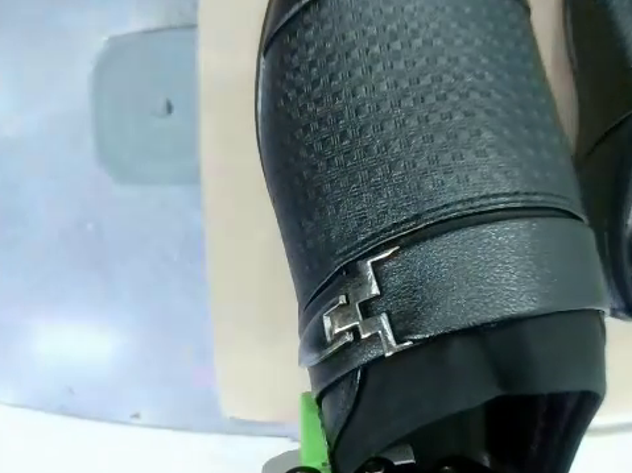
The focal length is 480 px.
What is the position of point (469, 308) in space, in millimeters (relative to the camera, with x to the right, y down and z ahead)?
(33, 15, 99)

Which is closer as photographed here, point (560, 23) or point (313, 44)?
point (313, 44)

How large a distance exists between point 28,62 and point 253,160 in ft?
3.772

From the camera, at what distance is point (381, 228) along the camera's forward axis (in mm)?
112

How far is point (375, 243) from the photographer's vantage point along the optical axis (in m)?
0.112

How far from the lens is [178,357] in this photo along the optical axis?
1.328 m

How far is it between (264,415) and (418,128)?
0.944 ft

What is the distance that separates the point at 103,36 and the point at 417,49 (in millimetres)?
1174

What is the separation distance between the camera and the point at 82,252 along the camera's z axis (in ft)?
4.036

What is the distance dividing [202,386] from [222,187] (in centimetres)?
121.2

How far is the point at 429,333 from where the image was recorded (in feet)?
0.328

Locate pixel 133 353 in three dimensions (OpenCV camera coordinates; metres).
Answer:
(-0.549, 0.345, 1.330)

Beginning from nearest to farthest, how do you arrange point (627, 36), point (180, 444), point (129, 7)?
point (627, 36) < point (129, 7) < point (180, 444)

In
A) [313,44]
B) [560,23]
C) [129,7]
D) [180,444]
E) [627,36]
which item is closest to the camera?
[313,44]

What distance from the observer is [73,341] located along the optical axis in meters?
1.327

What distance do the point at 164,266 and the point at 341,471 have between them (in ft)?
3.950

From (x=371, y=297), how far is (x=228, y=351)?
0.238 m

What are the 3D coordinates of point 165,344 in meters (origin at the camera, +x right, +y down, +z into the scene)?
(-0.440, 0.310, 1.316)

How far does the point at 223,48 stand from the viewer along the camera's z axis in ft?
0.847

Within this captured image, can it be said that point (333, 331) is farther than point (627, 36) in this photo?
No

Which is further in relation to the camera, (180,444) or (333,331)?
(180,444)

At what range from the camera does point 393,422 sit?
0.099 m

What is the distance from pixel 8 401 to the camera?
1.430 meters
